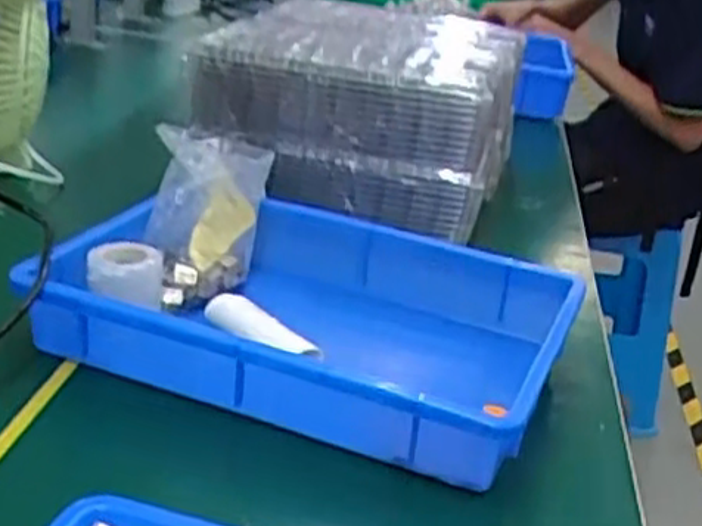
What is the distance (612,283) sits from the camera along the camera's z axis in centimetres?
220.2

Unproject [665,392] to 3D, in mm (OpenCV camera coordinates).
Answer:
(657, 271, 1985)

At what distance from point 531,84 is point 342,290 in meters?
0.68

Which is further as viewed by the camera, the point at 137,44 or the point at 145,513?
the point at 137,44

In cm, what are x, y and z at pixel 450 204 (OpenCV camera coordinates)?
(9.7, -5.7, 92.9)

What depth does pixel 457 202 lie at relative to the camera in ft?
3.03

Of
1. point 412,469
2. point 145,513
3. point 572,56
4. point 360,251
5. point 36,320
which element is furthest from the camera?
point 572,56

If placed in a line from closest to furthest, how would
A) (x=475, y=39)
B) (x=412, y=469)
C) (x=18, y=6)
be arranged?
(x=412, y=469)
(x=18, y=6)
(x=475, y=39)

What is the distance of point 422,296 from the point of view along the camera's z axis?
0.77 meters

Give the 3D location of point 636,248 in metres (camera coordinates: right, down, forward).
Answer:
(0.562, -0.029, 1.877)

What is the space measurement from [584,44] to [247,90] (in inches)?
41.25

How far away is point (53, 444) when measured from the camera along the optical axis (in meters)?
0.61

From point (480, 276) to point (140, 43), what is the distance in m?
1.24

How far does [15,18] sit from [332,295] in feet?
1.33

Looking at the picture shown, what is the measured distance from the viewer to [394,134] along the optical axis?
2.990ft

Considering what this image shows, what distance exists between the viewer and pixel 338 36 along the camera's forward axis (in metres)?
1.00

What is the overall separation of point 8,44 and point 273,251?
345 millimetres

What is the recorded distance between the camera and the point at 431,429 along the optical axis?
572 mm

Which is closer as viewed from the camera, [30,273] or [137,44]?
[30,273]

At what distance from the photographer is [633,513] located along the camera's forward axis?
56.7cm

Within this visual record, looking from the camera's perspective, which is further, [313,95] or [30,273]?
[313,95]

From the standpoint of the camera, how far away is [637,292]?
2017 mm

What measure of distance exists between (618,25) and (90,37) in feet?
3.21
